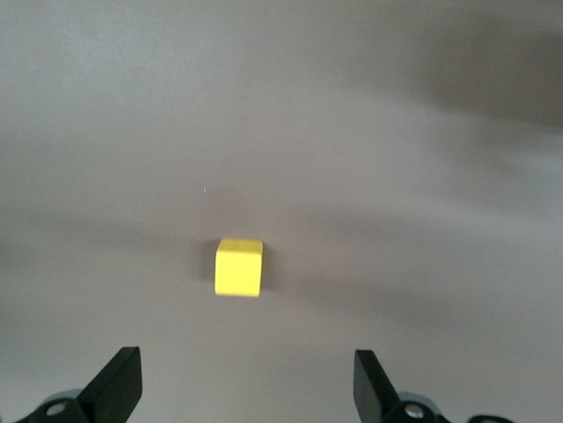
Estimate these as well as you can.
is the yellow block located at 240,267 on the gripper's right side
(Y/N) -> N
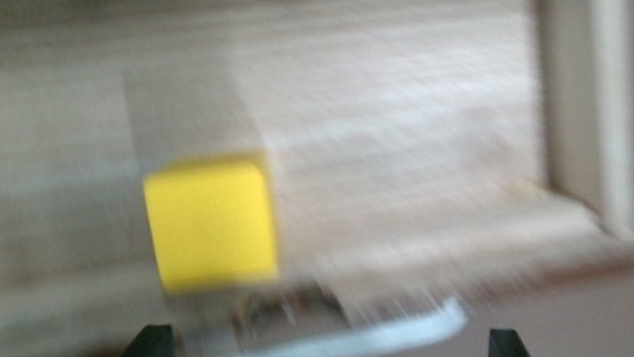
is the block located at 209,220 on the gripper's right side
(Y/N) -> N
